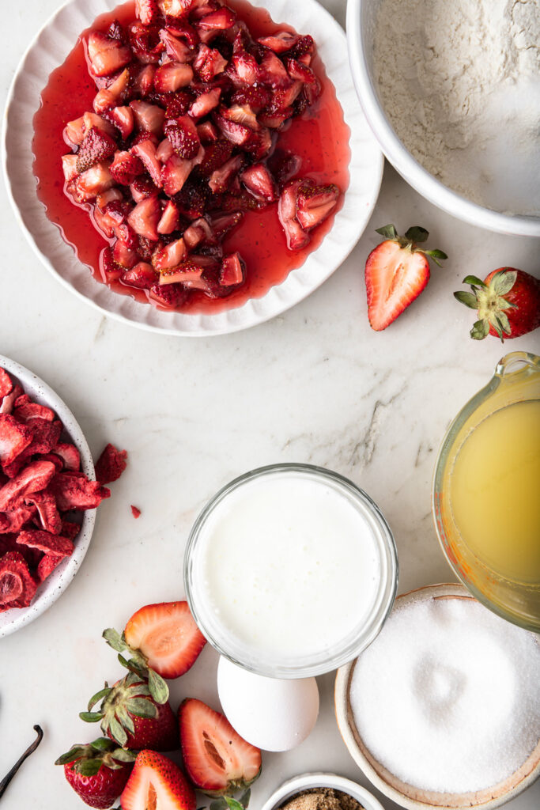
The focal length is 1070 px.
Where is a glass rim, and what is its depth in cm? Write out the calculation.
Pixel: (381, 594)
Endpoints: (183, 577), (398, 576)
Size in the image = sqrt((398 - 183)**2 + (577 - 576)**2) = 215 px
Real size ~ 9.0 cm
Depth = focal length * real size / size in the image = 1070 * 9.0 / 215 = 44.8 cm
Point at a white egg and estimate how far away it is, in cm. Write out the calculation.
Pixel: (267, 706)
Endpoints: (217, 684), (312, 727)
Size in the image = sqrt((312 - 217)**2 + (727 - 684)**2) = 104 px
Real size ~ 4.5 cm
Depth = focal length * real size / size in the image = 1070 * 4.5 / 104 = 46.3 cm
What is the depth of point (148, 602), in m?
0.49
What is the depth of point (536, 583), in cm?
43.9
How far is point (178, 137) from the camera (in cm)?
44.6
